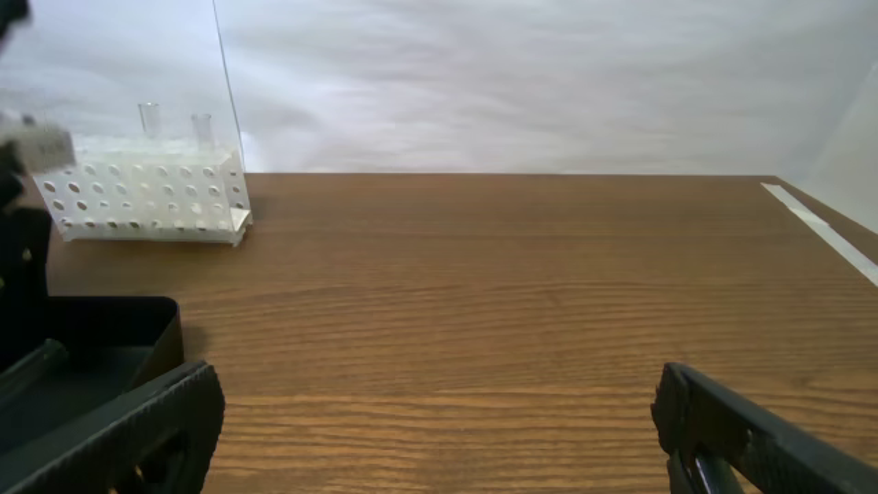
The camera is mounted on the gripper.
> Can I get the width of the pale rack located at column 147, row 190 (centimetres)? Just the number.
9.9
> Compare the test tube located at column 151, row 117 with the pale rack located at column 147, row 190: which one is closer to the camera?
pale rack
